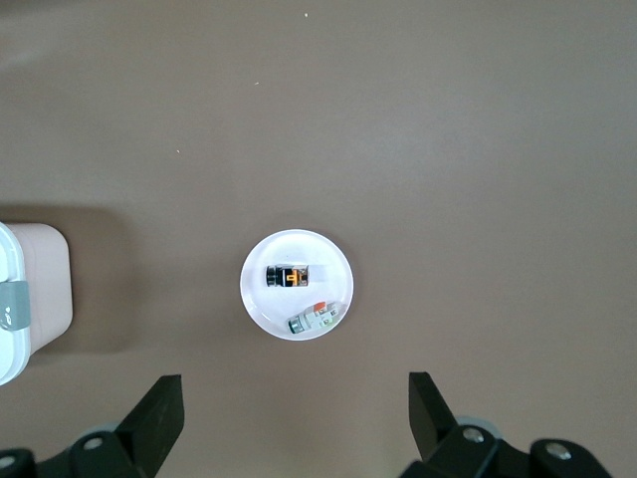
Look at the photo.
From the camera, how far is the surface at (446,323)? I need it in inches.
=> Approx. 25.3 inches
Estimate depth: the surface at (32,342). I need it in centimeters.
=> Approx. 54.0 centimeters
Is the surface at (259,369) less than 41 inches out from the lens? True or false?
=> True
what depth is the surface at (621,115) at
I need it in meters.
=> Approx. 0.594 meters
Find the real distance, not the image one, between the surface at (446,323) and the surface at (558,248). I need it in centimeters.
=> Approx. 21.8 centimeters
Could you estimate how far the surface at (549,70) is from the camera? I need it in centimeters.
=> Approx. 59.0 centimeters
